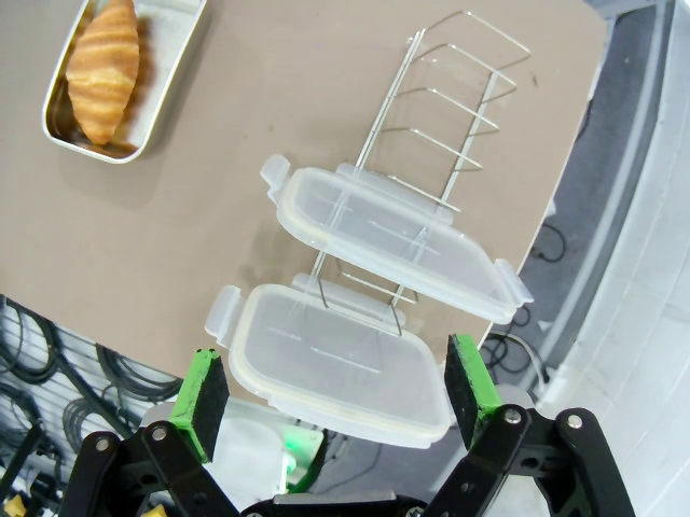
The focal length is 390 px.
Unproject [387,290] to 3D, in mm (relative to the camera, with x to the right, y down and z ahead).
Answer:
(40, 26, 405)

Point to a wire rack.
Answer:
(441, 119)

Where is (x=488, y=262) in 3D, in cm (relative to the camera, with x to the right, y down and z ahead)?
(12.5, -0.2, 33.5)

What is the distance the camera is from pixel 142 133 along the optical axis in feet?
1.117

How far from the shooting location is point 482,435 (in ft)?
0.279

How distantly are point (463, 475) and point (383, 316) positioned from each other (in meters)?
0.337

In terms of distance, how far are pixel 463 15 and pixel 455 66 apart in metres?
0.063

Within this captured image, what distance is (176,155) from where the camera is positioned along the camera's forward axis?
1.151 feet

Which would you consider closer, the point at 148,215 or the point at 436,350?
the point at 148,215

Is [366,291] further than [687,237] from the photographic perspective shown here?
No

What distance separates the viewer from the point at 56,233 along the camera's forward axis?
1.157 ft

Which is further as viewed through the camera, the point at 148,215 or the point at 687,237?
the point at 687,237

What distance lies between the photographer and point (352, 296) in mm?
401

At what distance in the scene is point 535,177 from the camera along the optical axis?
1.300 ft

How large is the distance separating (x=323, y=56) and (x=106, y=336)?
38.4 centimetres

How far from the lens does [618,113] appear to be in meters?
1.338

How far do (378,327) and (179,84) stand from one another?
32.4cm

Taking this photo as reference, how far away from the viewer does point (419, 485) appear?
1671 mm
